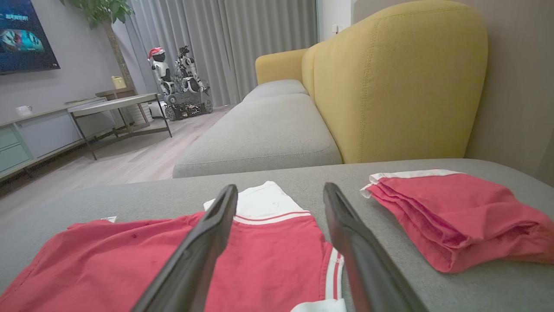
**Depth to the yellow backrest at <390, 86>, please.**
0.49 meters

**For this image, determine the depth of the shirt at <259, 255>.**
0.25 meters

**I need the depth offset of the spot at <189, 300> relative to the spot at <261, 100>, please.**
-1.31 meters

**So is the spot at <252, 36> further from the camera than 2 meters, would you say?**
Yes

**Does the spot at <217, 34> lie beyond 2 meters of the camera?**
Yes

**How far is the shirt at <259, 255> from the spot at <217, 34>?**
3.95 meters

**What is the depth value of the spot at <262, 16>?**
3.20 meters

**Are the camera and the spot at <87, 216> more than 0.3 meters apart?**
Yes

